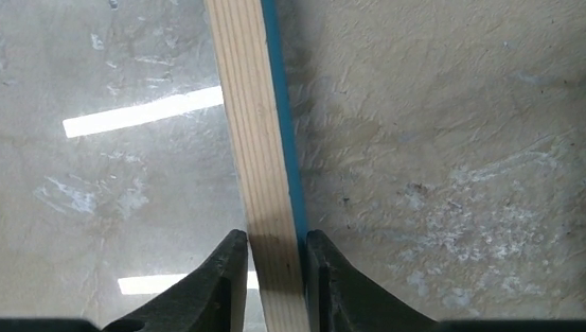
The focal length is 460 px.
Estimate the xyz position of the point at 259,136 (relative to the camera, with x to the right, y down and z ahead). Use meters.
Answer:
(-0.010, -0.008, 0.132)

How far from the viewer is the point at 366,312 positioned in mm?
81

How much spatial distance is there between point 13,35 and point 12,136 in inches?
1.41

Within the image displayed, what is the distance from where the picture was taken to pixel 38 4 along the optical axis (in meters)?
0.15

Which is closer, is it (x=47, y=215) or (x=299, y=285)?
(x=299, y=285)

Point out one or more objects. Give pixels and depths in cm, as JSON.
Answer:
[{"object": "bench", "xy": [459, 142], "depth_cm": 14.4}]

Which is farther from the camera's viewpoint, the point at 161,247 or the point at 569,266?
the point at 161,247

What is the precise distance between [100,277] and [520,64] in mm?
164

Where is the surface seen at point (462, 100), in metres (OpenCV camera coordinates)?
(0.051, -0.020, 0.141)

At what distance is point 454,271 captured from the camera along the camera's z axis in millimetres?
155

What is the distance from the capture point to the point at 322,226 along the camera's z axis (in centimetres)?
15.7

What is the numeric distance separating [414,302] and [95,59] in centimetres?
13.7

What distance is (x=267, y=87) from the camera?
0.421 feet

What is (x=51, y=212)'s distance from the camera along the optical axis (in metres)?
0.17

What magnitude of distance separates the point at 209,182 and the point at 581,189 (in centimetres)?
11.9

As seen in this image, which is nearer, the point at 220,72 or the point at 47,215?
the point at 220,72

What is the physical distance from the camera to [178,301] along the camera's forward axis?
8.5 cm

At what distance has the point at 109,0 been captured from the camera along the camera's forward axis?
14.9 cm
